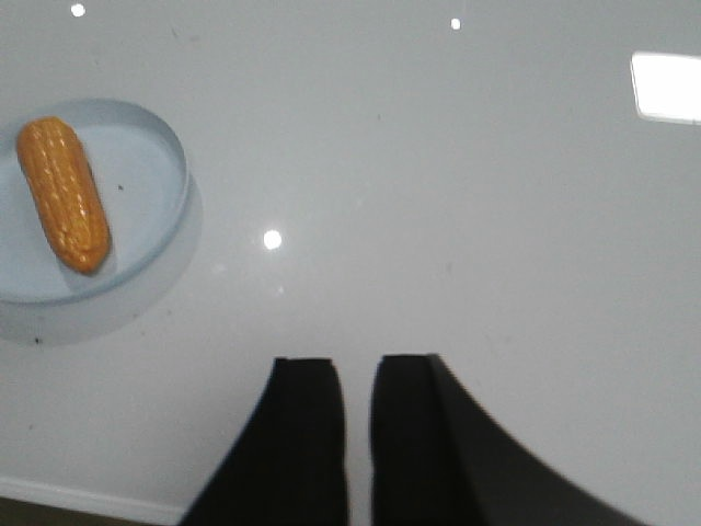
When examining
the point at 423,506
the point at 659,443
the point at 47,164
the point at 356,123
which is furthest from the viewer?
the point at 356,123

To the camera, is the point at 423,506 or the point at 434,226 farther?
the point at 434,226

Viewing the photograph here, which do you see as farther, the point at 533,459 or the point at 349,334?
the point at 349,334

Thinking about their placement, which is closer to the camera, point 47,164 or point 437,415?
point 437,415

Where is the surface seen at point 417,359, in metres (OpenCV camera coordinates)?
(0.014, 0.022, 0.109)

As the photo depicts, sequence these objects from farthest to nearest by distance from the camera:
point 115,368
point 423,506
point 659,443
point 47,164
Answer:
point 47,164, point 115,368, point 659,443, point 423,506

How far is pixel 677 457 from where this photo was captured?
32.2cm

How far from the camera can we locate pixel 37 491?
12.53 inches

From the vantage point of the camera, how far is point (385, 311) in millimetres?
373

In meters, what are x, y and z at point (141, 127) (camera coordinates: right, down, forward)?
(-0.175, -0.105, 0.464)

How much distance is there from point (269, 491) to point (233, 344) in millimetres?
299

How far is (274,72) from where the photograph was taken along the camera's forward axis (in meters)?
0.50

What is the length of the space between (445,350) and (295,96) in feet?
0.86

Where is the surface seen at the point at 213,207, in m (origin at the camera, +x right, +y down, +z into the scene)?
(-0.104, -0.033, 0.422)

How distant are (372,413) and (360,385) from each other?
0.845 feet

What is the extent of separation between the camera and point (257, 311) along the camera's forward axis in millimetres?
375

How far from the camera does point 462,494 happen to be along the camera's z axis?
7.5cm

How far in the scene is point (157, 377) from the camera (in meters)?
0.35

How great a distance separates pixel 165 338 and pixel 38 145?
177 millimetres

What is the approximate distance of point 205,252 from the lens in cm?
40.1

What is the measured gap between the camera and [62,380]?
0.35 metres

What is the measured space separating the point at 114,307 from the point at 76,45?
0.961ft

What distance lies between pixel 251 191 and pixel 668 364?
0.32m
